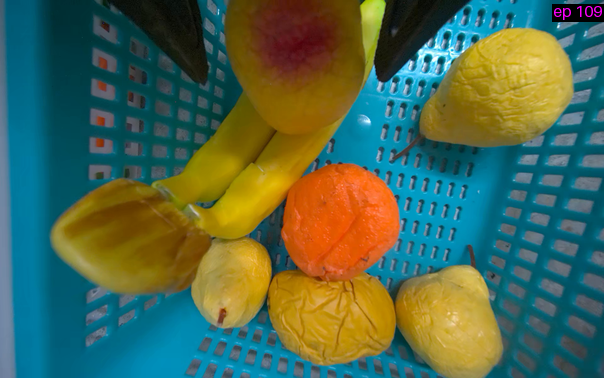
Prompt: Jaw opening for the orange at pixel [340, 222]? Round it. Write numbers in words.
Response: Six centimetres

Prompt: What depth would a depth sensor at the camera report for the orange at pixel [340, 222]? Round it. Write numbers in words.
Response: Eleven centimetres

